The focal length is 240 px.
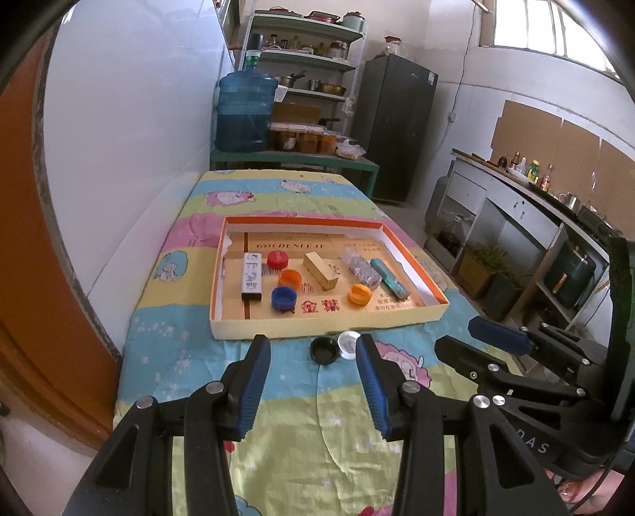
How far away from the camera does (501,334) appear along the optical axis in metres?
0.14

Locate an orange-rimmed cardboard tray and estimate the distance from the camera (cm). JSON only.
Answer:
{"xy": [318, 328], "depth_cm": 25.4}

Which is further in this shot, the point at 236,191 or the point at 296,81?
the point at 296,81

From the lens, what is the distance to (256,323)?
0.750 feet

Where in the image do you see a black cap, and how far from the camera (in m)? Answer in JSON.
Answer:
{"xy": [324, 350], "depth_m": 0.243}

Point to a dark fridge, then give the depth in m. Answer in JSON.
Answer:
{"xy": [397, 127], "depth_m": 1.803}

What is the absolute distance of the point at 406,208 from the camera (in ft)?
7.52

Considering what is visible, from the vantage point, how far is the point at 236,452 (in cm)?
15.3

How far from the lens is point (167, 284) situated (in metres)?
0.28

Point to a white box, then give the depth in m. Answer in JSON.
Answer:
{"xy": [252, 275], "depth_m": 0.303}

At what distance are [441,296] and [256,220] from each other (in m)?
0.32

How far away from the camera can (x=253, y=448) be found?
0.519ft

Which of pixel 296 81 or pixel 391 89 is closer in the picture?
pixel 391 89

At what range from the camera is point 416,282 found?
36.7 centimetres

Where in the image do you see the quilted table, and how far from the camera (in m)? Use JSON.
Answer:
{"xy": [278, 191], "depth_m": 0.608}

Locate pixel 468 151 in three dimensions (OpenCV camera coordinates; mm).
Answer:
(1349, -1104, 1615)

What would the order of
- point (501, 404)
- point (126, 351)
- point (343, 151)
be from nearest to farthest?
point (501, 404) → point (126, 351) → point (343, 151)

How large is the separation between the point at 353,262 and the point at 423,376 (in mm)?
192

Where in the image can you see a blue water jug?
(246, 115)

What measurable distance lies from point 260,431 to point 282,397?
3.9 cm

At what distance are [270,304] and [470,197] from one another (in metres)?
1.44

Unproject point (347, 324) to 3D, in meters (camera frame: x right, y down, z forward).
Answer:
(0.036, 0.051, 0.261)

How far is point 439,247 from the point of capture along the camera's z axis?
1.53 m
